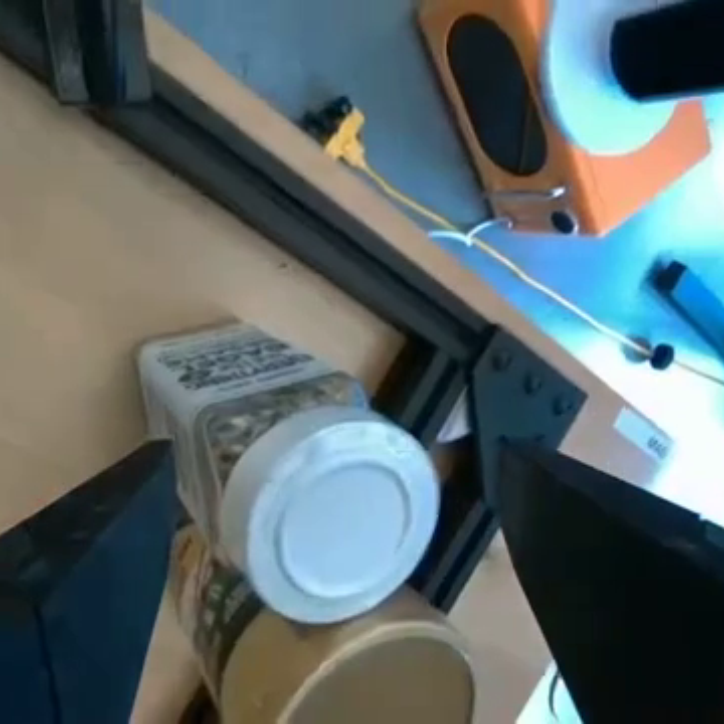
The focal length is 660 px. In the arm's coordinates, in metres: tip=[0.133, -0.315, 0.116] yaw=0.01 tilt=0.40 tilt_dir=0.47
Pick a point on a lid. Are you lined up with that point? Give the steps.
Lid: at (332, 495)
Spot straight below the gripper: (287, 441)
Offset right in the image: about 0.008 m
Offset up in the image: about -0.011 m
Image right, in the arm's axes = (cos(yaw), sin(yaw)) = (cos(0.01), sin(0.01)) = (1.000, 0.010)
Image up, in the arm's axes = (-sin(yaw), cos(yaw)) = (-0.010, 1.000)
Move = offset right * image right + offset up * image up = 0.008 * (1.000, 0.010) + (-0.011) * (-0.010, 1.000) = (0.008, -0.011) m
Target = tip + move = (0.133, -0.315) + (0.008, -0.011) = (0.141, -0.326) m
Distance to move = sqrt(0.008^2 + (-0.011)^2) = 0.014 m
Lined up (within 0.02 m)? 0.014 < 0.02, so yes
